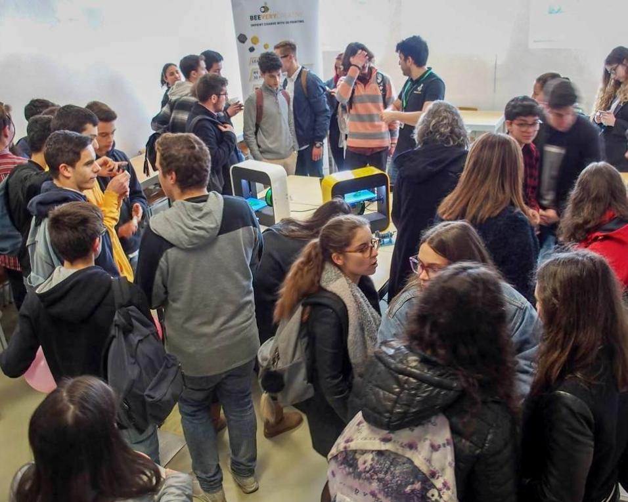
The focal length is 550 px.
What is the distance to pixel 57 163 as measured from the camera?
7.26 feet

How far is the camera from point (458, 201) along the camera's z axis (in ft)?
6.96

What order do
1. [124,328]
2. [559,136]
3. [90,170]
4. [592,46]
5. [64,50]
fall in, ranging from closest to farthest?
[124,328], [90,170], [559,136], [64,50], [592,46]

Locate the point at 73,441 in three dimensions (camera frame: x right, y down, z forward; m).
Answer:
(-0.46, 0.36, 1.06)

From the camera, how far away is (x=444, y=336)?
107 cm

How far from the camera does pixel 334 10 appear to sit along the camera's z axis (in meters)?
6.42

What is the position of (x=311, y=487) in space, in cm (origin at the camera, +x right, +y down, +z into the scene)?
(-1, 100, 233)

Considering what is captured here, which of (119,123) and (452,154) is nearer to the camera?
(452,154)

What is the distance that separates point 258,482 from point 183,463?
373 mm

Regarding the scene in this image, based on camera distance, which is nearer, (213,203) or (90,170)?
(213,203)

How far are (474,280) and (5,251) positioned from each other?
2.32 meters

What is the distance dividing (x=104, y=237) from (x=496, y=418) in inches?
66.0

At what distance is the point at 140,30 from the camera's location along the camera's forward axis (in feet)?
16.6

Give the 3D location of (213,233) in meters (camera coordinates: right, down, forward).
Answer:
(-0.34, -0.06, 1.88)

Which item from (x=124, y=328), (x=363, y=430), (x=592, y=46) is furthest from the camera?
(x=592, y=46)

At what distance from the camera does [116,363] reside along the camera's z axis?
5.64ft

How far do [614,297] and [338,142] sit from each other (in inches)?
158

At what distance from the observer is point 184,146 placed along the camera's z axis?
185cm

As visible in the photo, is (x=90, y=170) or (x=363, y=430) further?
(x=90, y=170)

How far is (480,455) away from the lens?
1.07 metres

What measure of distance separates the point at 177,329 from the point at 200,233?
0.41 metres

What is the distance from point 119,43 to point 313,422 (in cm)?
420

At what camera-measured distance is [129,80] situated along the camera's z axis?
199 inches
